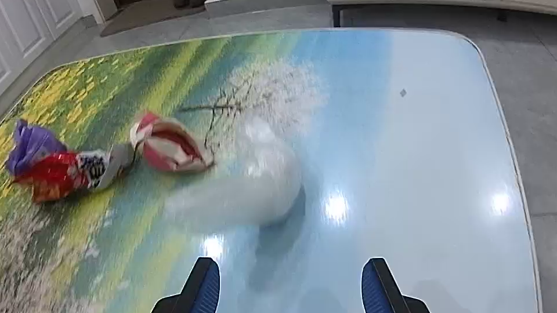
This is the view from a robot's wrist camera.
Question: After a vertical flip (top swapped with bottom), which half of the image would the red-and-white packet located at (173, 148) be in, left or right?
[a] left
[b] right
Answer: a

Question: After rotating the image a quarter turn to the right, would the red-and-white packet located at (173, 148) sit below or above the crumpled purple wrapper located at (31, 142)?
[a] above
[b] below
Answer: b

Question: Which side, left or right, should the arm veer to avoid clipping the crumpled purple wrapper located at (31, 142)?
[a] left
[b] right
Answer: b

